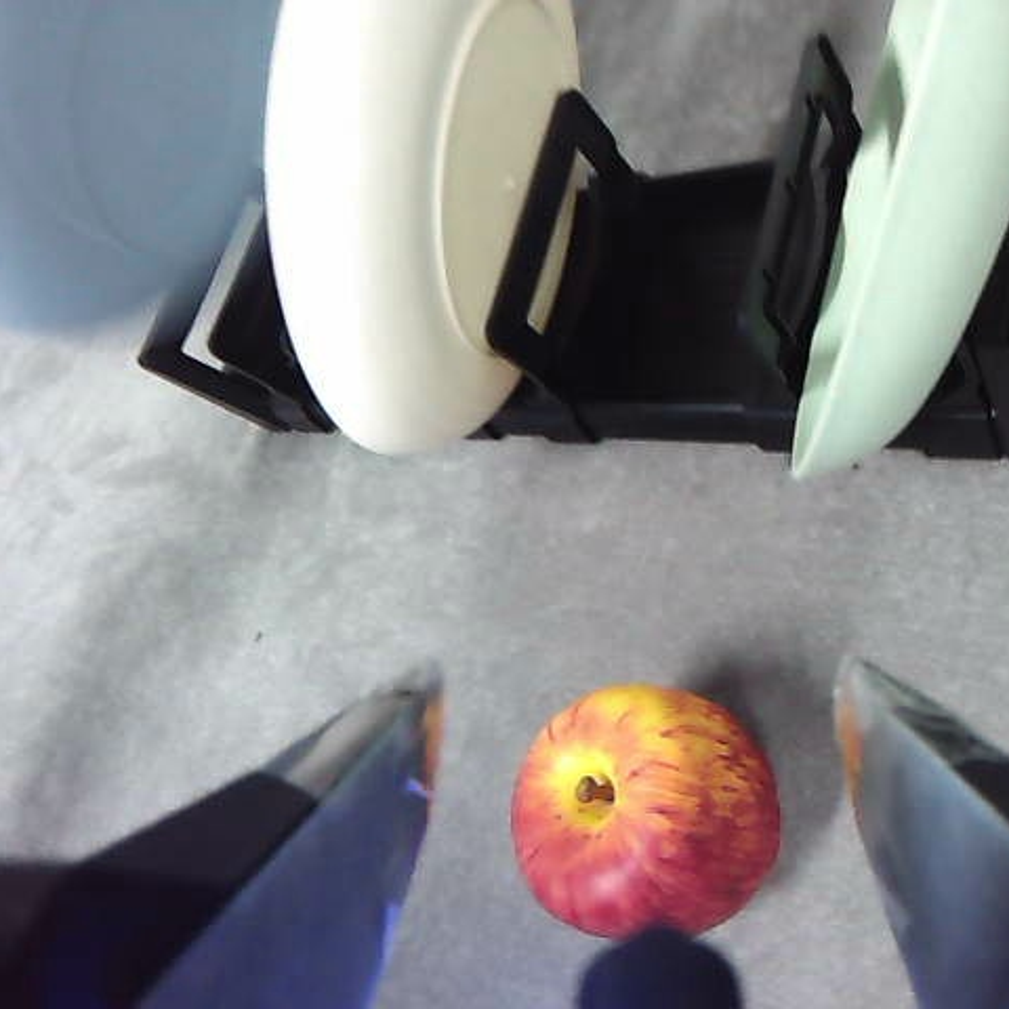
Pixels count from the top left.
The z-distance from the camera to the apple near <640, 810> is 24.7 cm.
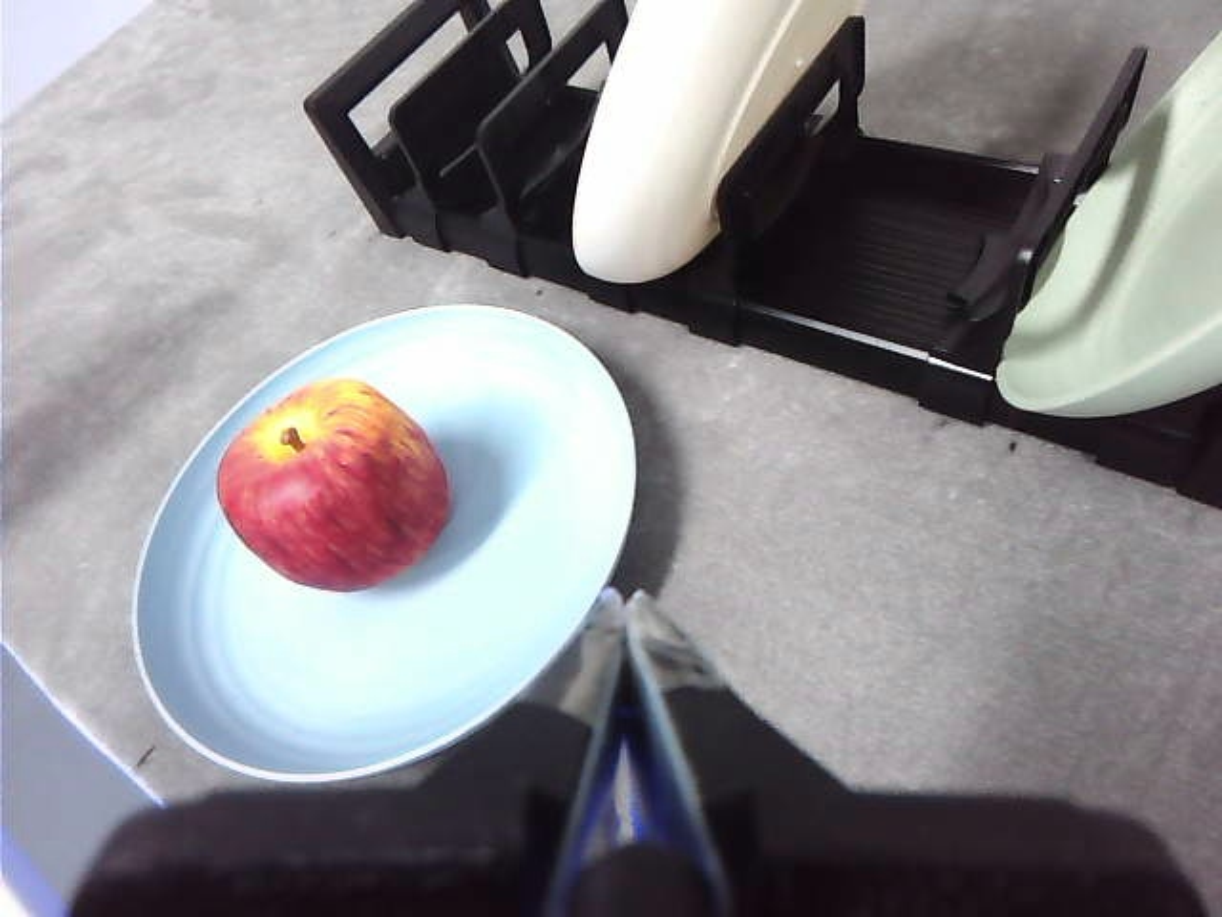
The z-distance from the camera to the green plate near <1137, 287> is 28.1 cm.
